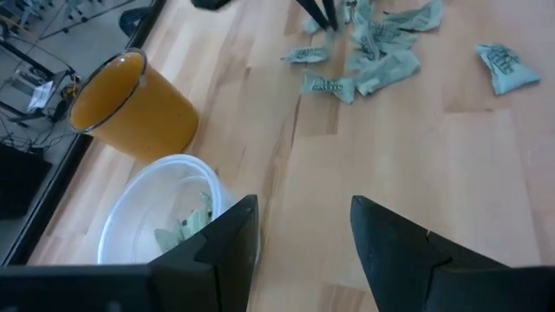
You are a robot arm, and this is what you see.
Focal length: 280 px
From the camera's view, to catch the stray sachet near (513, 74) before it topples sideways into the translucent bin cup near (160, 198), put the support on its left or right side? left
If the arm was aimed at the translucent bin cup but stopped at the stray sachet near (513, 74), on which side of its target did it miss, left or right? right
